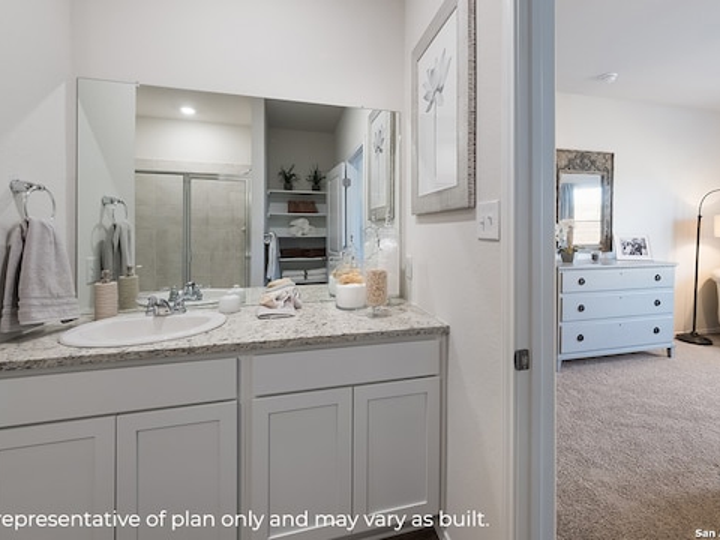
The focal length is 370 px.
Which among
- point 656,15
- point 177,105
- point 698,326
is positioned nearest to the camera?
point 177,105

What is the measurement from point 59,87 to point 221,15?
0.74 metres

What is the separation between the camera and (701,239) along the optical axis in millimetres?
3904

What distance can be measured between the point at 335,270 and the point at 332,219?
27 centimetres

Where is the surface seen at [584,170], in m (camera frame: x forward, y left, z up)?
(3.57, -2.31, 1.02)

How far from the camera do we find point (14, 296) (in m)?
1.32

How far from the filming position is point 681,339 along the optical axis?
3774mm

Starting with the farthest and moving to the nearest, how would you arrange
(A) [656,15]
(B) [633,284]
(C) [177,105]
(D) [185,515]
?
(B) [633,284], (A) [656,15], (C) [177,105], (D) [185,515]

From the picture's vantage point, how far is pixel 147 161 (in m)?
1.75

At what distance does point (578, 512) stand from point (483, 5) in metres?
1.98

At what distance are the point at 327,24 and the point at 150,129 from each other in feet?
3.25

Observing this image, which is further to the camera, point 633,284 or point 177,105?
point 633,284

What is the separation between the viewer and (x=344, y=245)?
198 centimetres

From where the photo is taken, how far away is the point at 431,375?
56.2 inches

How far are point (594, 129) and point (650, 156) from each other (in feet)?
2.57

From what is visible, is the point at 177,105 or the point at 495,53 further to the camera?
the point at 177,105

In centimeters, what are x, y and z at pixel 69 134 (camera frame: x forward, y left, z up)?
(168, 122, 58)

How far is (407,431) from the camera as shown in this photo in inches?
55.5

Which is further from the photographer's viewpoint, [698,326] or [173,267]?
[698,326]

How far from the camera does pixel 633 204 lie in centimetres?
372

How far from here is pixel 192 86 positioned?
1.77 m

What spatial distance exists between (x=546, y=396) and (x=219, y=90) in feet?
6.10

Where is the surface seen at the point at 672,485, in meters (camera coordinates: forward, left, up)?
(1.61, -1.49, -1.02)
